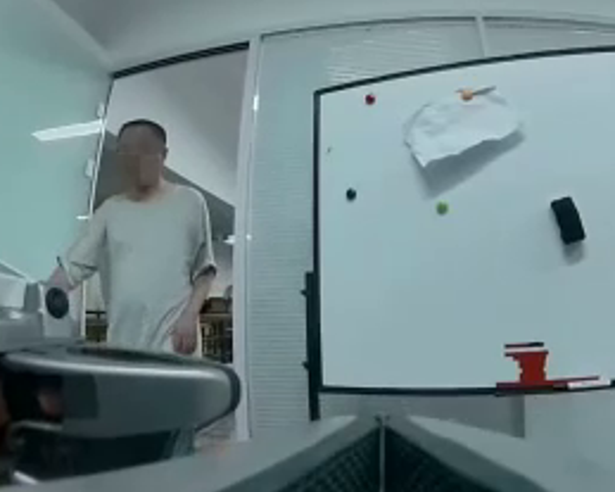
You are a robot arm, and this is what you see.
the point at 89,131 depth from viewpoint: 1828 mm
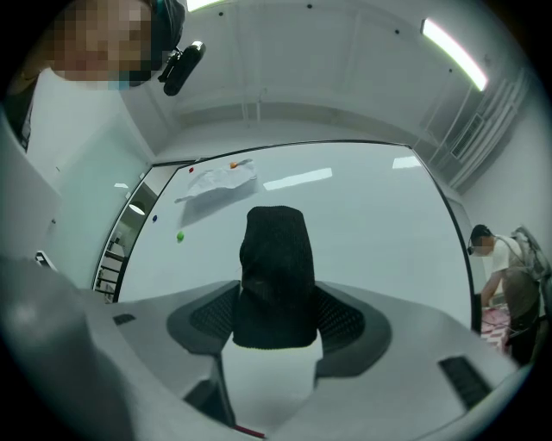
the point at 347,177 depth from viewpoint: 334 mm
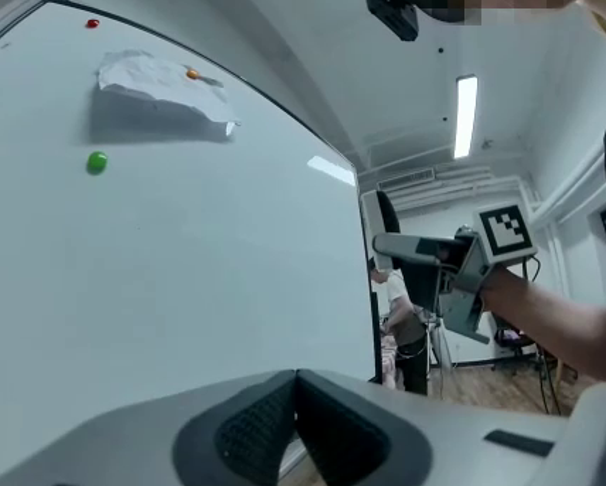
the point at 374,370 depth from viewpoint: 652 mm
